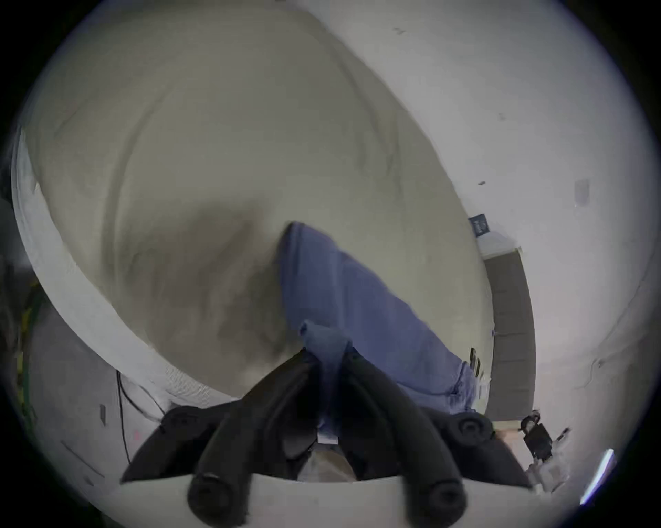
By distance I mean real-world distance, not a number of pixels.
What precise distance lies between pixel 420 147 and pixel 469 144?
0.533 metres

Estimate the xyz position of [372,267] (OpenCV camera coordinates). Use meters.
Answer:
(0.045, 0.003, 0.209)

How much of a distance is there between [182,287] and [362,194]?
8.19 inches

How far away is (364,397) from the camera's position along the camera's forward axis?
62mm

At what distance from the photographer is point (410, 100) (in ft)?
2.332

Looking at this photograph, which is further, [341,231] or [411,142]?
[411,142]

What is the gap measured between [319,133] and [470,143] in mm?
1072

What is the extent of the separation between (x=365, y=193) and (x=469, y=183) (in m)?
1.127

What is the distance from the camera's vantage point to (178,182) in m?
0.092

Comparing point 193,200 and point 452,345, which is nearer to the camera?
point 193,200

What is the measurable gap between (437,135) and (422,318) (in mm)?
1036

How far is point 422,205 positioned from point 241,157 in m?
0.356

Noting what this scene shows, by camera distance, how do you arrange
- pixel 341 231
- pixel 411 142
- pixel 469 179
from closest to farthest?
1. pixel 341 231
2. pixel 411 142
3. pixel 469 179

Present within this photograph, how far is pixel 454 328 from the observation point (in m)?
0.388

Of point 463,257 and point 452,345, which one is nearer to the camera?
point 452,345

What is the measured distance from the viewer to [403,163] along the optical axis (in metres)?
0.354

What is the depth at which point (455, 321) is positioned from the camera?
15.80 inches

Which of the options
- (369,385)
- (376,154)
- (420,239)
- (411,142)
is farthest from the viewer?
(411,142)

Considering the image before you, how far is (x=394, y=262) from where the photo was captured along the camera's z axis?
0.799 feet

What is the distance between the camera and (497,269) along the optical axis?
1038mm

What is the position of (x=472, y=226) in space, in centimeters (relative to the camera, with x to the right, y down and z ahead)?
(99.2, -26.8, 112.2)

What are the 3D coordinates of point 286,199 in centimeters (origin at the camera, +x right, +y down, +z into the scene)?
(-3.6, -5.3, 15.0)

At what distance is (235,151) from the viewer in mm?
121
